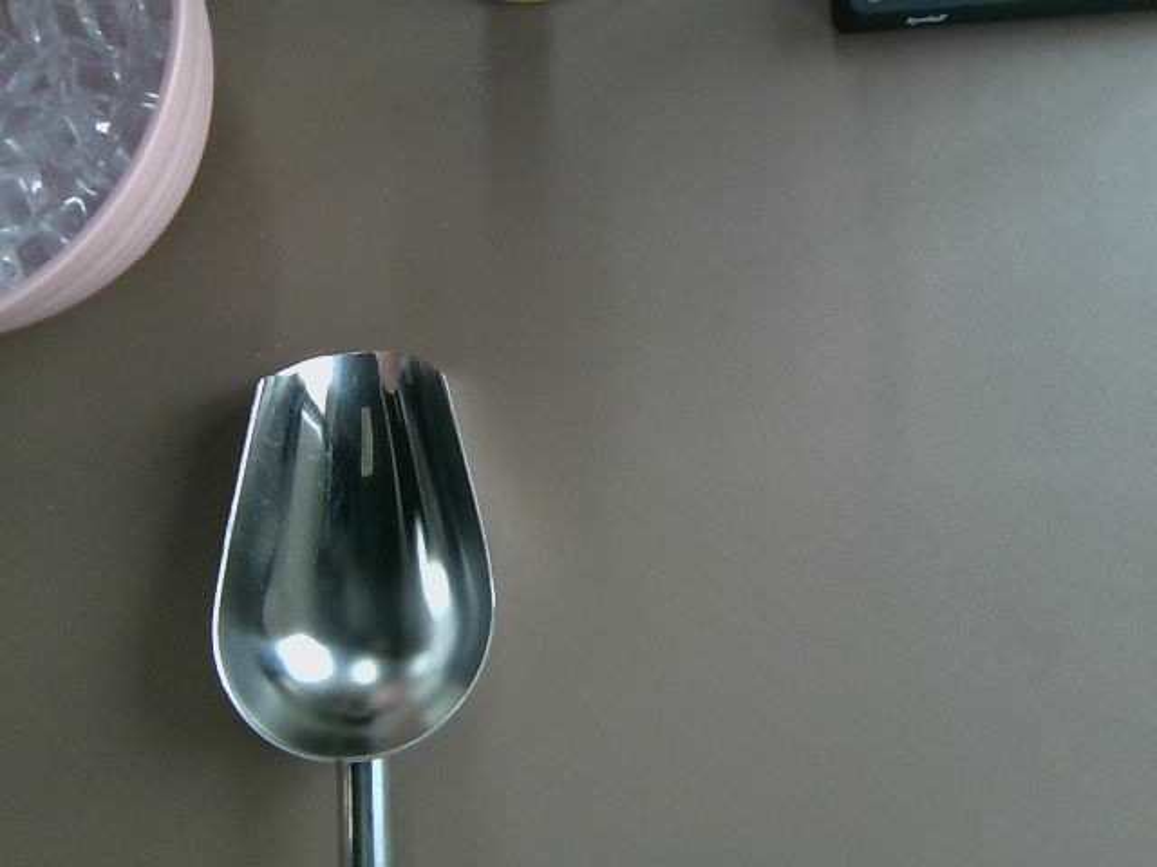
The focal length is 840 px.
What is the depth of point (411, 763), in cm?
32.3
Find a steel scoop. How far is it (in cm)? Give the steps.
Pixel: (353, 544)
Endpoints: (327, 761), (398, 355)
Size in pixels = √((398 − 327)² + (761 − 355)²) = 412 px
Real size ≈ 14.4 cm
Distance = focal length × real size / size in pixels = 840 × 14.4 / 412 = 29.4 cm
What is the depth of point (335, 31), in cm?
32.6
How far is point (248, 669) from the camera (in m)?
0.29
